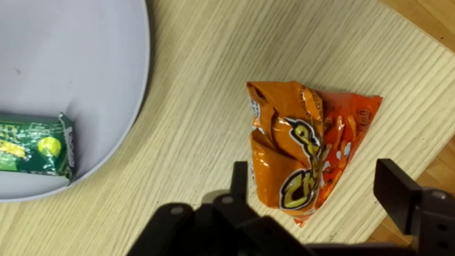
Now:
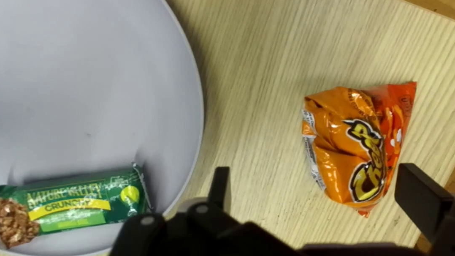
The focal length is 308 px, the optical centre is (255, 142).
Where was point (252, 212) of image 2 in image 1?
[184, 195]
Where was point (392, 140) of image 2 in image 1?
[338, 152]
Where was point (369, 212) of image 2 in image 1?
[304, 222]
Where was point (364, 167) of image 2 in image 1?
[302, 174]
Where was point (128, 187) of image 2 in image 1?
[49, 138]
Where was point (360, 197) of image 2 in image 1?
[286, 204]
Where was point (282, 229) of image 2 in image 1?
hidden
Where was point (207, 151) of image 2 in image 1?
[147, 120]
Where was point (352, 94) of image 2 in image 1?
[303, 92]
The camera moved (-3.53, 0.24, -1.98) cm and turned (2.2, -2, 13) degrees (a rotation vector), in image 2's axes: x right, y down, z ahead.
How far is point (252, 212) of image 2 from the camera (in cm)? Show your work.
Match in image 1: (184, 195)
Lens distortion: small
With the camera's turn undone = (184, 195) rotated by (-2.2, 2, -13) degrees = (210, 220)
Parallax in x = 210 − 252 = -42 px
Pixels from centre = 210 − 255 = -45 px
Depth = (focal length × move right − pixels from centre × move ahead) ÷ parallax = (308 × (-3.53) − (-45) × (-1.98)) ÷ (-42) = (-1087.24 − 89.1) ÷ (-42) = -1176.34 ÷ (-42) = 28.0 cm
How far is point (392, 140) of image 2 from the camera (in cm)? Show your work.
Match in image 1: (338, 152)
Lens distortion: small
With the camera's turn undone = (338, 152) rotated by (-2.2, 2, -13) degrees = (351, 144)
Parallax in x = 351 − 392 = -41 px
Pixels from centre = 351 − 255 = 96 px
Depth = (focal length × move right − pixels from centre × move ahead) ÷ parallax = (308 × (-3.53) − 96 × (-1.98)) ÷ (-41) = (-1087.24 − (-190.08)) ÷ (-41) = -897.16 ÷ (-41) = 21.9 cm
